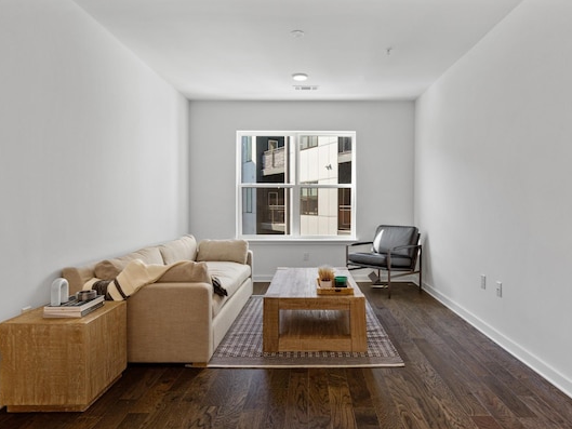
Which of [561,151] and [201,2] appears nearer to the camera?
[561,151]

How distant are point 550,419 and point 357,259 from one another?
3.40 m

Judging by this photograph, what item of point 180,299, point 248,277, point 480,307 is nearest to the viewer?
point 180,299

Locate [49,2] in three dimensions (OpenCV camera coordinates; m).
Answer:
(-1.53, -1.37, 2.93)

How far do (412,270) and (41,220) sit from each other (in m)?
4.20

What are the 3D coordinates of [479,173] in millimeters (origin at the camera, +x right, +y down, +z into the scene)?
(1727, -366, 3885)

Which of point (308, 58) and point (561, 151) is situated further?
point (308, 58)

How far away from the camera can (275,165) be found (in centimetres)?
646

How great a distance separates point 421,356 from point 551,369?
2.73 ft

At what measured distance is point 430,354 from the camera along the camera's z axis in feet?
10.5

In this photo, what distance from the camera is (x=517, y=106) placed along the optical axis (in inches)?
126

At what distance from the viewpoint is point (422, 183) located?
19.1 feet

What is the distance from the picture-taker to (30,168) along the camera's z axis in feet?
9.05

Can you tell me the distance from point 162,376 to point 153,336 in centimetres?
27

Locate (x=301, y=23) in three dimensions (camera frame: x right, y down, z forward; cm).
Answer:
(12, -153, 352)

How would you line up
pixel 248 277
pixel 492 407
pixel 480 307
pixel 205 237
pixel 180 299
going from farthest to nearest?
1. pixel 205 237
2. pixel 248 277
3. pixel 480 307
4. pixel 180 299
5. pixel 492 407

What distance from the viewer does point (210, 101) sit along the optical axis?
6.24 metres

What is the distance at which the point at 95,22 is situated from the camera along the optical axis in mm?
3547

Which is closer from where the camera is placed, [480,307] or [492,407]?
[492,407]

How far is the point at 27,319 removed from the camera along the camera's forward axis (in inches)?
96.8

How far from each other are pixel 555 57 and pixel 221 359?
9.71 feet

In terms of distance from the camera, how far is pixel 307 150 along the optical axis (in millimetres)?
6400

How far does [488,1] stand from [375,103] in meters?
3.10
